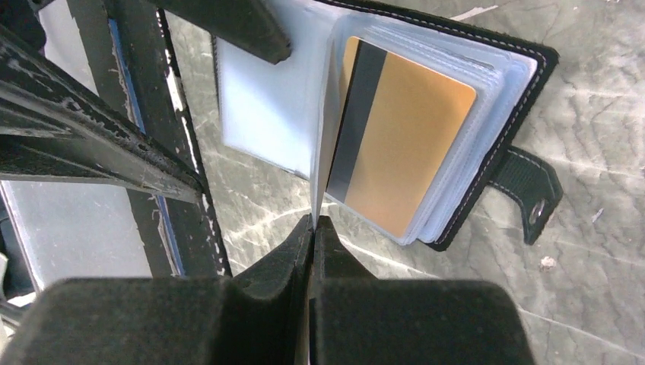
From the camera, how far is point (484, 137) (millimeters)?
128 mm
depth of point (95, 84)
[millimeters]
316 mm
Need depth of point (431, 96) from the camera. [millimeters]
123 mm
